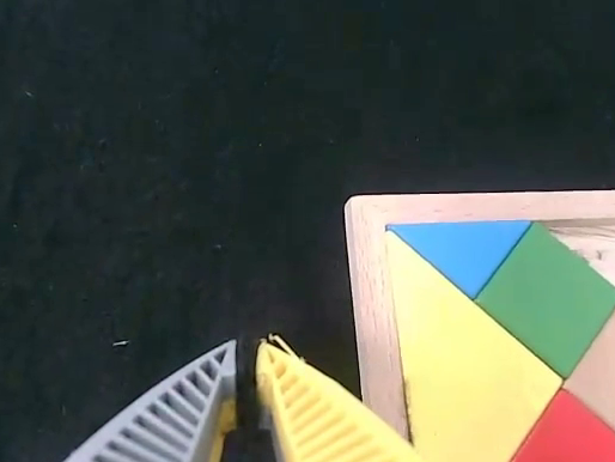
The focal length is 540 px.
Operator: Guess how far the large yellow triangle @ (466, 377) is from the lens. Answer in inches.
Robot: 6.7 in
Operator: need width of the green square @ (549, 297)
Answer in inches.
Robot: 1.5 in
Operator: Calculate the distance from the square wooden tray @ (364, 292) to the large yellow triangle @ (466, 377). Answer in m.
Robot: 0.041 m
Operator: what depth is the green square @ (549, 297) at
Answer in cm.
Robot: 17.9 cm
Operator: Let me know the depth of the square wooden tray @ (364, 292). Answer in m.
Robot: 0.176 m
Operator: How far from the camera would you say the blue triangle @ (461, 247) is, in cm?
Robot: 18.2 cm
